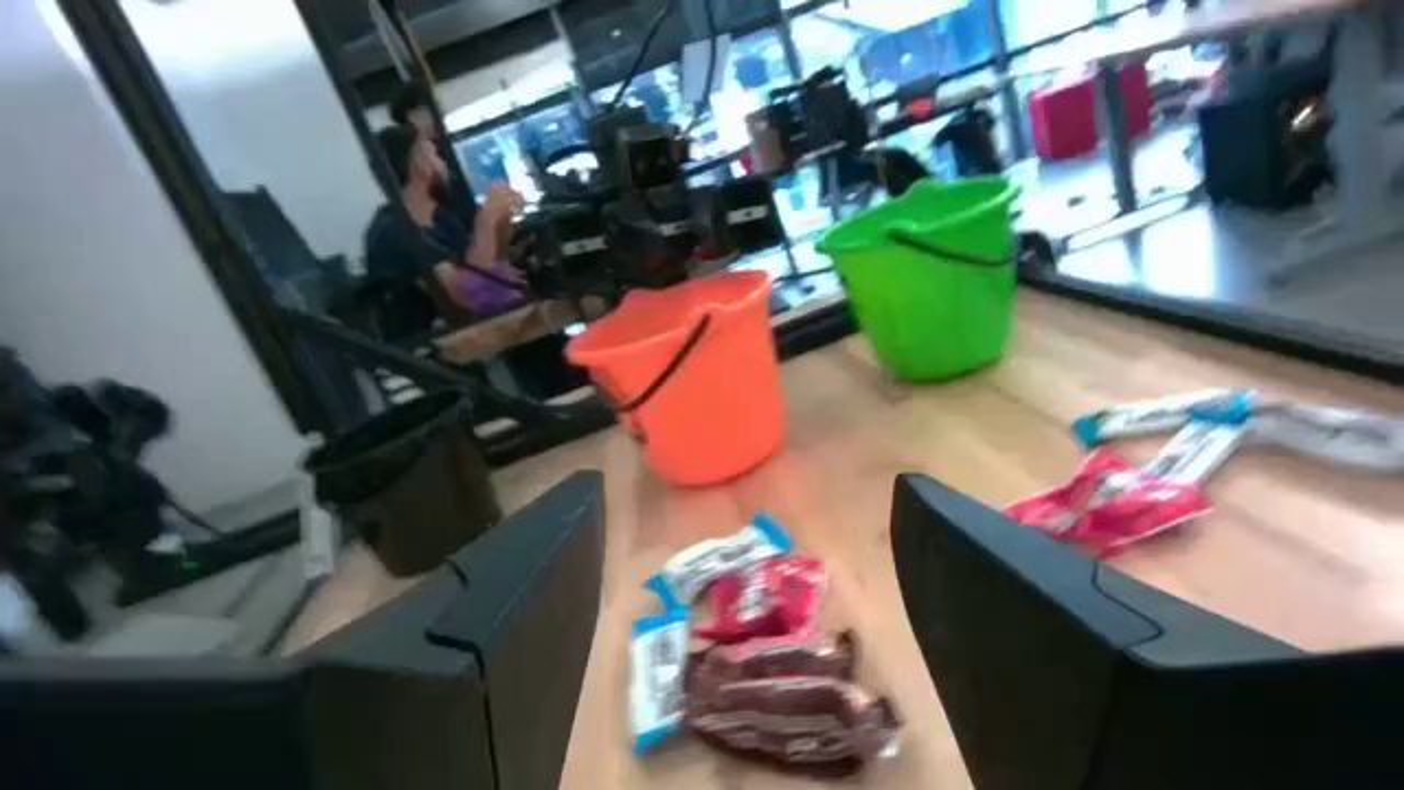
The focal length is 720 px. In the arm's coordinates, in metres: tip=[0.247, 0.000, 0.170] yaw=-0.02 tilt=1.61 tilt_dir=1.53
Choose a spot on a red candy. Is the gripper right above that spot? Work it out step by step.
Red candy: pixel (768, 595)
Going straight down, the gripper lands: below the image
Gap right in the image ≈ -0.028 m
Gap up in the image ≈ 0.222 m
Image right, in the arm's axes = (cos(yaw), sin(yaw)) = (cos(-0.02), sin(-0.02)) = (1.000, -0.020)
Image up, in the arm's axes = (-sin(yaw), cos(yaw)) = (0.020, 1.000)
Move = gap right × image right + gap up × image up = -0.028 × (1.000, -0.020) + 0.222 × (0.020, 1.000) = (-0.024, 0.223) m
Target = tip + move = (0.247, 0.000) + (-0.024, 0.223) = (0.223, 0.223) m
Length of the move = √((-0.024)² + 0.223²) = 0.224 m
Lined up (within 0.02 m)? 0.224 ≥ 0.02, so no
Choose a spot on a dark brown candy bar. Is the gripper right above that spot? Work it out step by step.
Dark brown candy bar: pixel (806, 723)
Going straight down, the gripper lands: below the image
Gap right in the image ≈ -0.023 m
Gap up in the image ≈ 0.135 m
Image right, in the arm's axes = (cos(yaw), sin(yaw)) = (cos(-0.02), sin(-0.02)) = (1.000, -0.020)
Image up, in the arm's axes = (-sin(yaw), cos(yaw)) = (0.020, 1.000)
Move = gap right × image right + gap up × image up = -0.023 × (1.000, -0.020) + 0.135 × (0.020, 1.000) = (-0.020, 0.135) m
Target = tip + move = (0.247, 0.000) + (-0.020, 0.135) = (0.227, 0.135) m
Length of the move = √((-0.020)² + 0.135²) = 0.136 m
Lined up (within 0.02 m)? 0.136 ≥ 0.02, so no
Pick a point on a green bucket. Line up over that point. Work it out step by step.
Green bucket: pixel (918, 251)
Going straight down, the gripper lands: below the image
Gap right in the image ≈ 0.135 m
Gap up in the image ≈ 0.419 m
Image right, in the arm's axes = (cos(yaw), sin(yaw)) = (cos(-0.02), sin(-0.02)) = (1.000, -0.020)
Image up, in the arm's axes = (-sin(yaw), cos(yaw)) = (0.020, 1.000)
Move = gap right × image right + gap up × image up = 0.135 × (1.000, -0.020) + 0.419 × (0.020, 1.000) = (0.143, 0.416) m
Target = tip + move = (0.247, 0.000) + (0.143, 0.416) = (0.390, 0.416) m
Length of the move = √(0.143² + 0.416²) = 0.440 m
Lined up already (within 0.02 m)? 0.440 ≥ 0.02, so no
